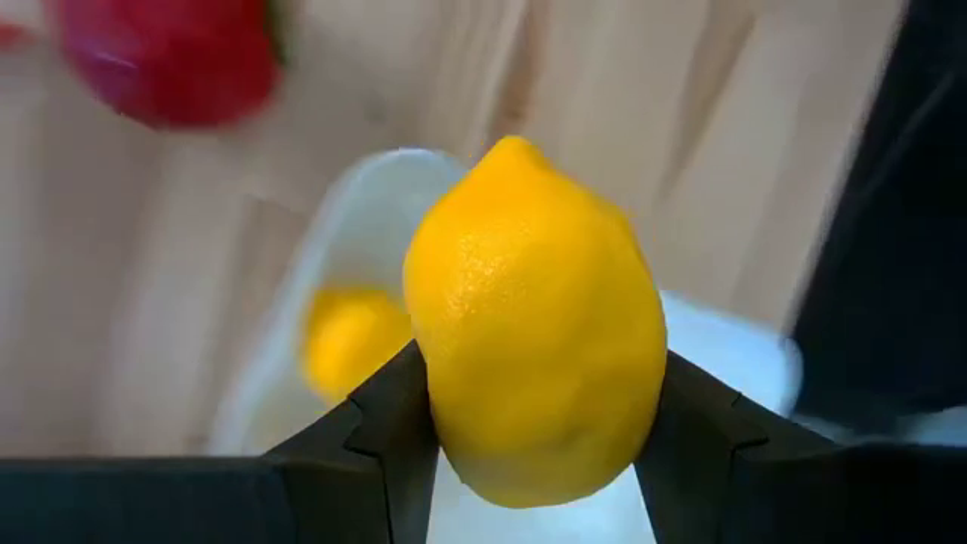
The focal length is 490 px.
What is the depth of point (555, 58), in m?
0.231
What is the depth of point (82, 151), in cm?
17.7
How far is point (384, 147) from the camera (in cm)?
21.2
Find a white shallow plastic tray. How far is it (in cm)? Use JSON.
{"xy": [710, 337], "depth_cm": 20.9}
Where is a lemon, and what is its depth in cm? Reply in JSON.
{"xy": [532, 296], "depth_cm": 7.2}
